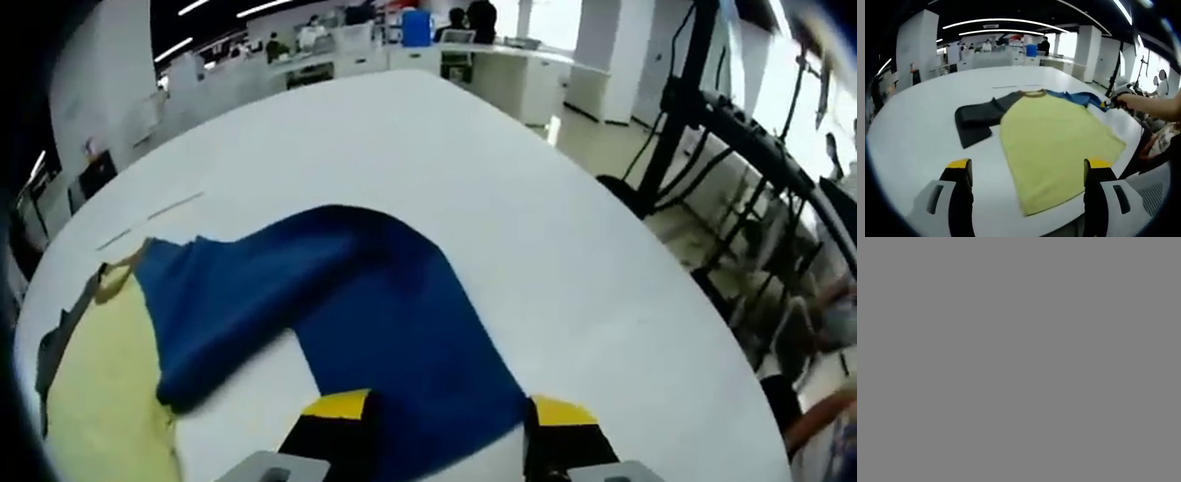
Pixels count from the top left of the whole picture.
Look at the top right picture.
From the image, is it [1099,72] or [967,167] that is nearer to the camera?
[967,167]

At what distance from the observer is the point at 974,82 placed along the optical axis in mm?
564

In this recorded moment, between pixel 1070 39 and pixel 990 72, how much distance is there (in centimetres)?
551.3

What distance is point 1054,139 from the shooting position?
0.846 feet

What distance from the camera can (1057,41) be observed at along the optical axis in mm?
4834

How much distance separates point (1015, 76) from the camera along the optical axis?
696 millimetres

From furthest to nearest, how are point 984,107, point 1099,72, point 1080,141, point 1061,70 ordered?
1. point 1099,72
2. point 1061,70
3. point 984,107
4. point 1080,141

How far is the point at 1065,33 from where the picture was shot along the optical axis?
4198 mm

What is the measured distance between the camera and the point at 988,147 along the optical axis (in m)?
0.225

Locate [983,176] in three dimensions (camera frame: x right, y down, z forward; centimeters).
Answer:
(-8.7, 11.6, 16.6)

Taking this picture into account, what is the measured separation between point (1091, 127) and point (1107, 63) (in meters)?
4.949

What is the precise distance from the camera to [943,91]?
461 mm

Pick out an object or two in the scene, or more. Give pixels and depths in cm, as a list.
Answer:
- shirt [1055, 143]: 24.7 cm

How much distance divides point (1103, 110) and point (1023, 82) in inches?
18.51

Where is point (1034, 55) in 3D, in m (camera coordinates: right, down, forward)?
(0.185, -1.553, 2.391)

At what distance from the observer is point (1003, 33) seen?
4739 millimetres

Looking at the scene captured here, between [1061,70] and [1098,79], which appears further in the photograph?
[1098,79]

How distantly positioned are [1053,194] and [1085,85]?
2.639 feet
